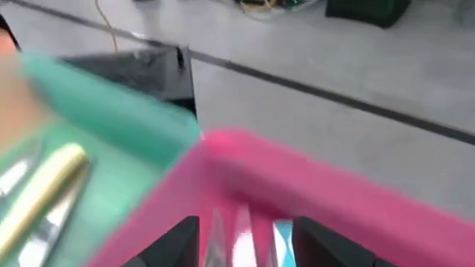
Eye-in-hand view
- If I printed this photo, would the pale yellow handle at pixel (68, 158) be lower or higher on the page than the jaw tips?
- higher
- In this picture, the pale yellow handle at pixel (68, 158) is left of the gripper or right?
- left
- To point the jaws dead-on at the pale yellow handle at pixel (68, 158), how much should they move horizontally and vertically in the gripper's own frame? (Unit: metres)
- 0.133 metres left / 0.020 metres down
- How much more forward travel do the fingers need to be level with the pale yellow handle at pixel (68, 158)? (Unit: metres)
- approximately 0.148 metres
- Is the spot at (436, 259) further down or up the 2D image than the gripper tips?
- down
